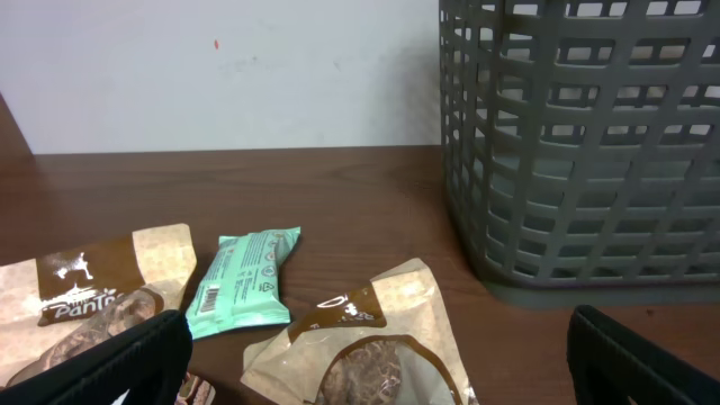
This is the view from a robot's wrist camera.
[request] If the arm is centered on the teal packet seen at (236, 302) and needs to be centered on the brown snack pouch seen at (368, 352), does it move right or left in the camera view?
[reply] right
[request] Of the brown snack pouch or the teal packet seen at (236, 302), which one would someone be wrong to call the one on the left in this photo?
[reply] the brown snack pouch
